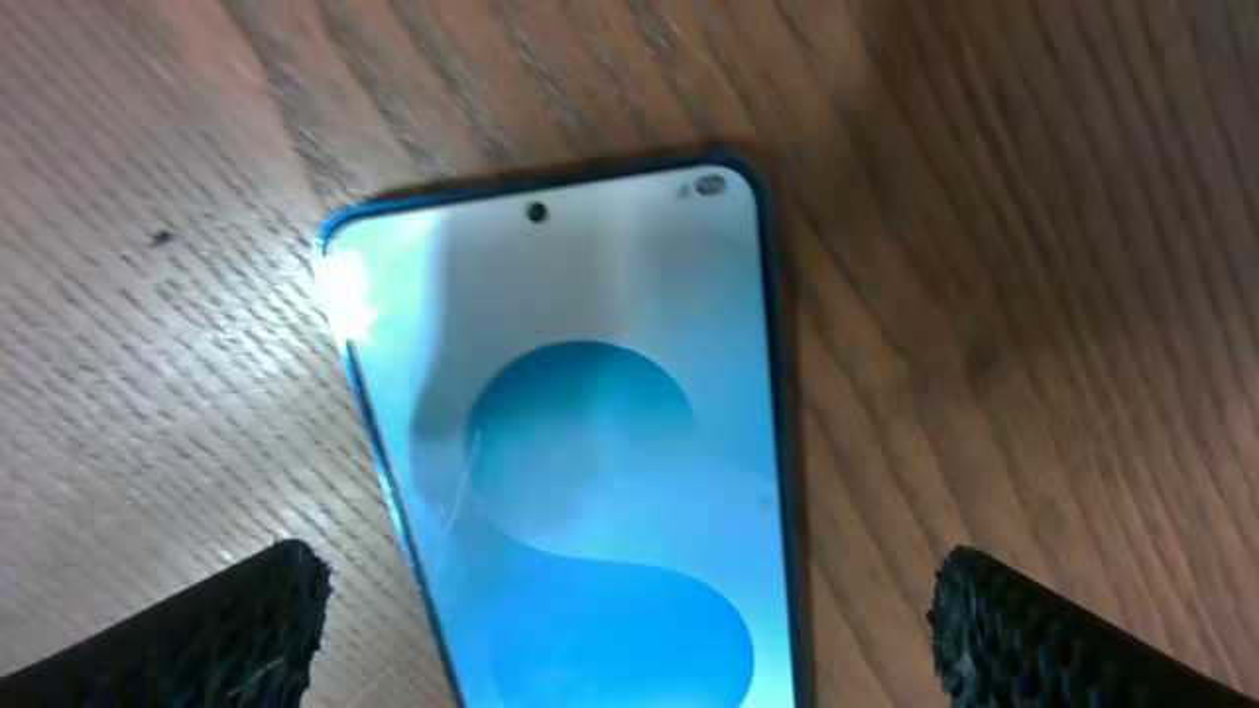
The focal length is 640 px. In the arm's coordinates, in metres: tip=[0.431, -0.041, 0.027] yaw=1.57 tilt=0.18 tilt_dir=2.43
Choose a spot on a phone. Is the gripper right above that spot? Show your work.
Phone: pixel (553, 307)
Where the gripper would land: (612, 481)
Gap right in the picture: about -0.010 m
Gap up in the picture: about 0.035 m
Picture right, in the arm's axes = (cos(yaw), sin(yaw)) = (cos(1.57), sin(1.57)) = (0.001, 1.000)
Picture up, in the arm's axes = (-sin(yaw), cos(yaw)) = (-1.000, 0.001)
Move = gap right * picture right + gap up * picture up = -0.010 * (0.001, 1.000) + 0.035 * (-1.000, 0.001) = (-0.035, -0.010) m
Target = tip + move = (0.431, -0.041) + (-0.035, -0.010) = (0.396, -0.051) m
Length of the move = sqrt((-0.035)^2 + (-0.010)^2) = 0.036 m
Lined up (within 0.02 m)? 0.036 >= 0.02, so no
